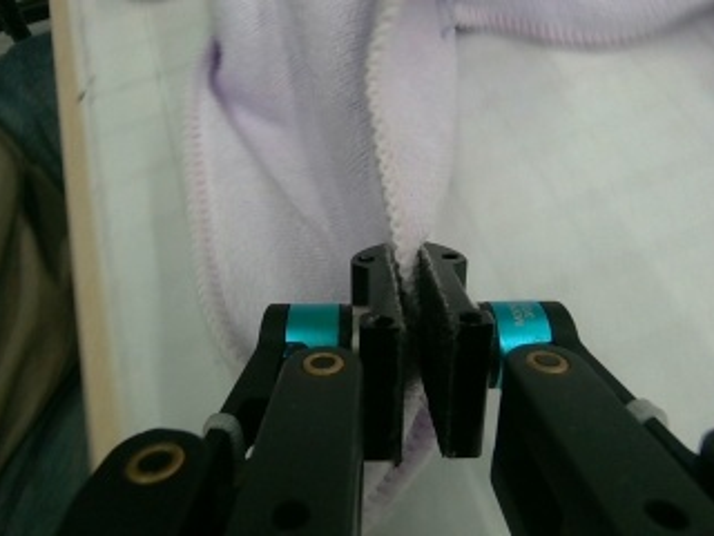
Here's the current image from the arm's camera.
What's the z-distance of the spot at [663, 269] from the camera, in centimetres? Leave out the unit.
15

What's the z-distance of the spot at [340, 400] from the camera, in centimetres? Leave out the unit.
6

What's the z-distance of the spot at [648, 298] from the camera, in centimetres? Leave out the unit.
14

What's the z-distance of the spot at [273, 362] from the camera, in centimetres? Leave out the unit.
8

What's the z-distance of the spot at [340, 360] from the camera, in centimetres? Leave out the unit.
7

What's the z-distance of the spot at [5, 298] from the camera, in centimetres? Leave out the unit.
21

